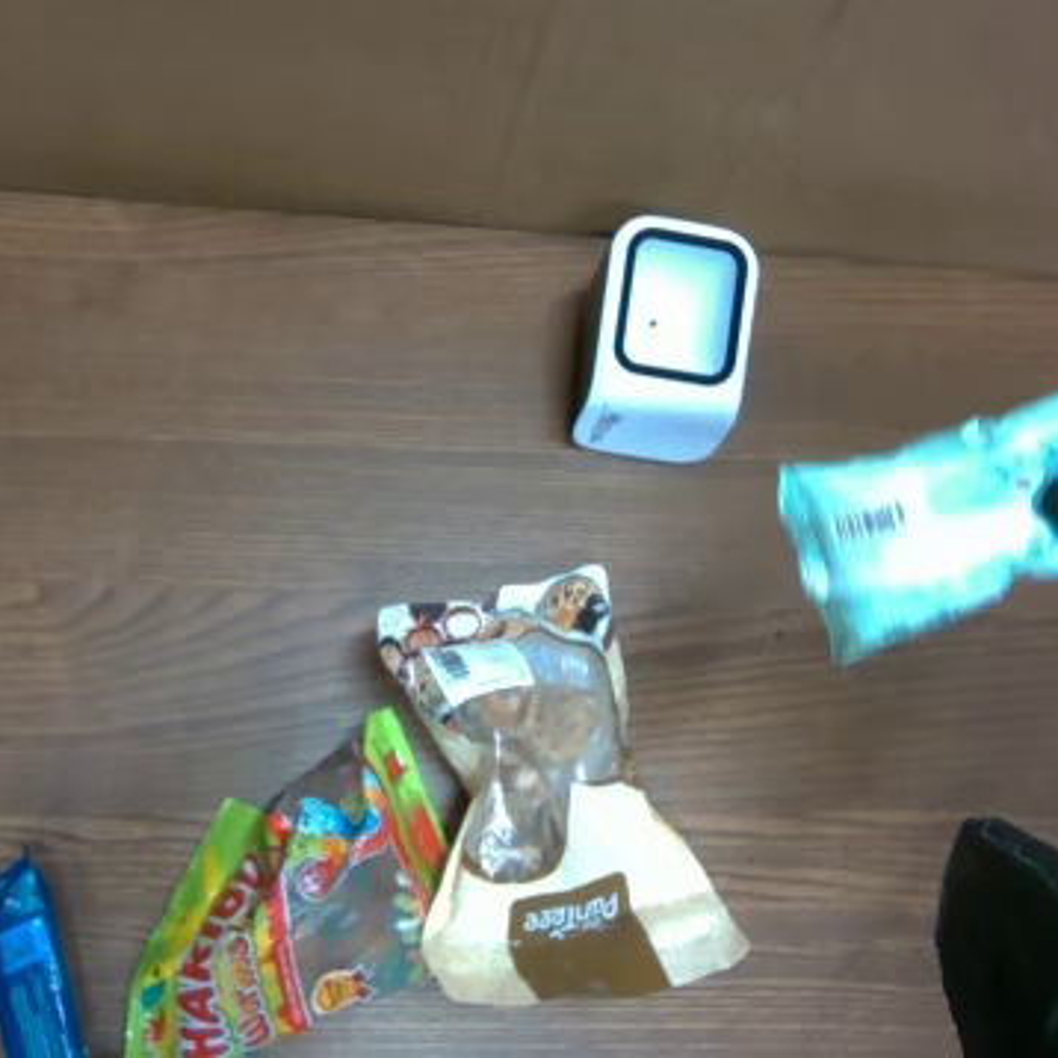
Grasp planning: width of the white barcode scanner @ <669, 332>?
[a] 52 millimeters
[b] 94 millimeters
b
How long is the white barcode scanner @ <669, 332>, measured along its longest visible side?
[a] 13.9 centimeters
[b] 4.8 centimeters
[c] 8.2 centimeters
a
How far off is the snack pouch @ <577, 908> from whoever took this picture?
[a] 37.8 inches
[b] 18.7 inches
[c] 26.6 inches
b
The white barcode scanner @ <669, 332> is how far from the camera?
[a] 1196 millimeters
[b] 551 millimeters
b
